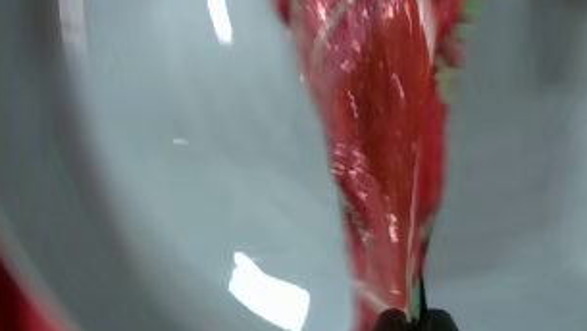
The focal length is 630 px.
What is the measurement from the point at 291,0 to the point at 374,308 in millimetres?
57

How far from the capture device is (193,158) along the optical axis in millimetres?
136

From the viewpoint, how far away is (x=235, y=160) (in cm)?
13.3

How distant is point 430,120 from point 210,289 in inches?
2.55

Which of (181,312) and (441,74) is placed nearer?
(441,74)

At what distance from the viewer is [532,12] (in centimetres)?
10.7

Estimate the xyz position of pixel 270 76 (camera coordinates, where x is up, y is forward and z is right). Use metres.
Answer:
(0.018, 0.127, -0.004)

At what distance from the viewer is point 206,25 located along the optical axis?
12.9 centimetres

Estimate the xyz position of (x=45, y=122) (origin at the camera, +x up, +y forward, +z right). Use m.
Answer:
(0.009, 0.138, -0.049)

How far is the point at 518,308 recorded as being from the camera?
120mm

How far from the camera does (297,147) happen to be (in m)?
0.128

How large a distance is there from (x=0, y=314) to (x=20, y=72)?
0.059 meters

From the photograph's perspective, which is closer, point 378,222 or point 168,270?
point 378,222

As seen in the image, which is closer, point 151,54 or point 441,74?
point 441,74

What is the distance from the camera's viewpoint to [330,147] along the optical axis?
0.111 m

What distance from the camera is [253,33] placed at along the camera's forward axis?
0.413ft

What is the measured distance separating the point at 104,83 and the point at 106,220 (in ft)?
0.094

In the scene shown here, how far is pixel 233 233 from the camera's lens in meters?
0.137

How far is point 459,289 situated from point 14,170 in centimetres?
9.1

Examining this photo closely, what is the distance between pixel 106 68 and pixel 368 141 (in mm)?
62

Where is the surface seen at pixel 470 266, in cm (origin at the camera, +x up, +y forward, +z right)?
(-2.0, 12.2, 3.5)
